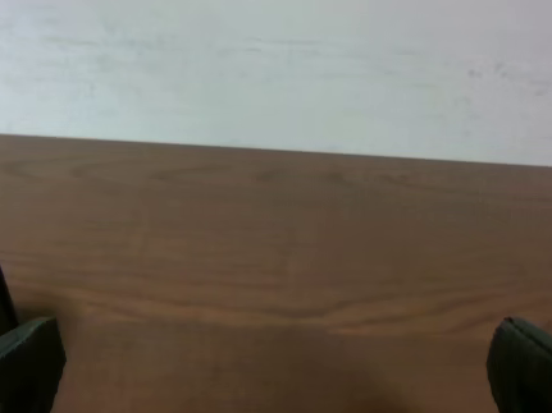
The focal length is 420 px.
Q: Length of the straight line joining the white wall @ (261, 50) and the surface at (9, 187), in cm? Roughly is fine. Digits only.
A: 36
Q: What depth does the camera see the white wall @ (261, 50) at, in cm? Roughly is fine. Digits only.
A: 55
Q: Need depth of the surface at (379, 196) from the camera. Answer in cm. Roughly is fine. Digits only.
A: 52
Q: Determine the distance from the surface at (151, 191) to the surface at (299, 35). Answer in cm. Roughly is fine. Digits only.
A: 28
Q: In the actual world, the surface at (343, 77) is how far from the surface at (379, 196), in cm? Roughly is fine. Digits only.
A: 17
Q: Find which of the surface at (520, 145) and the surface at (151, 191) lies farther from the camera.
A: surface at (520, 145)
Q: Depth estimate for the surface at (299, 35), please. Answer in cm. Roughly is fine. Digits only.
A: 54
Q: Depth to the surface at (76, 220), please. Answer in cm. Roughly is fine. Digits only.
A: 43
